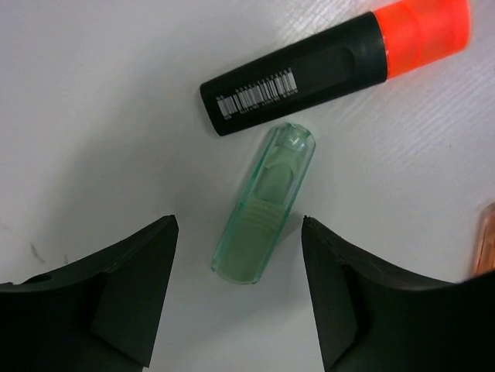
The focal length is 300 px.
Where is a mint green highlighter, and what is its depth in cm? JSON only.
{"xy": [263, 205], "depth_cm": 14.3}
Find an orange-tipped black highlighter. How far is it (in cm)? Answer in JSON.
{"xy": [332, 66], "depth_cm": 11.6}
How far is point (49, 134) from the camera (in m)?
0.140
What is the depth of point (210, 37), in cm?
12.6
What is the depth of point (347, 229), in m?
0.158
